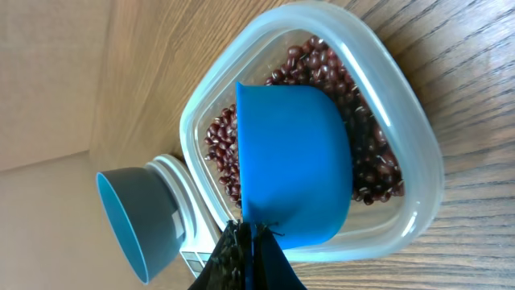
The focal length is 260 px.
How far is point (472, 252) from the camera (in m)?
0.14
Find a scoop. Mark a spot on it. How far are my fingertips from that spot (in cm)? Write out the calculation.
Where the fingertips would meet: pixel (254, 239), depth ≈ 9.5 cm
Scoop: pixel (295, 165), depth ≈ 10.9 cm
Forward = object depth − fingertip depth = 10.9 − 9.5 = 1.4 cm
Right of the fingertips ≈ 1.7 cm
Down from the fingertips ≈ -2.6 cm
Total distance = √(forward² + right² + down²) = √(1.4² + 1.7² + (-2.6)²) = 3.4 cm
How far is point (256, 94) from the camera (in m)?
0.12
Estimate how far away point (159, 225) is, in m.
0.32
